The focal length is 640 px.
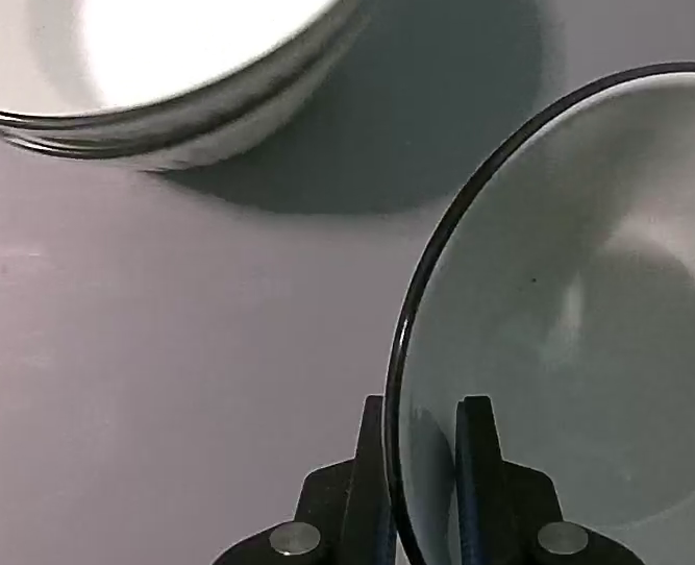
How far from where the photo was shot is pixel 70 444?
16.8 cm

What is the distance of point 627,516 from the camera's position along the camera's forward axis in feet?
0.42

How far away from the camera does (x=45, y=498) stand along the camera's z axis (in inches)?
6.58

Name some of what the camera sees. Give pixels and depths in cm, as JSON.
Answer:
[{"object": "glossy white bowl", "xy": [635, 298], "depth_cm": 13.2}, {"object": "matte grey table", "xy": [60, 339], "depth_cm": 17.0}]

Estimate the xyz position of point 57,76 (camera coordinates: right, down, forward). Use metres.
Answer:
(-0.077, -0.052, 0.149)

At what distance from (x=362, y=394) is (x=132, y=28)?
11.5 centimetres

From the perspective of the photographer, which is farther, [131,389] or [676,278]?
[131,389]

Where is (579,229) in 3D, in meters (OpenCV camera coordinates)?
(0.048, -0.011, 0.127)

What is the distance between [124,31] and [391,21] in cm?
7.7

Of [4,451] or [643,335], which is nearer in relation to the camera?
[643,335]

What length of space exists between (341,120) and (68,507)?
0.14m

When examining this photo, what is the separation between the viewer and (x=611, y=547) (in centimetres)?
7.1

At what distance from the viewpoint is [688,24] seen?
0.18 metres

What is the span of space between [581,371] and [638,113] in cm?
6.1

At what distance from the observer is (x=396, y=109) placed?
0.579 feet

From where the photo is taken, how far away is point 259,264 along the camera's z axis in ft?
0.57

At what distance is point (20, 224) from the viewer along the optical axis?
172 millimetres

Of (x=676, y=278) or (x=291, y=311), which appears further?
(x=291, y=311)
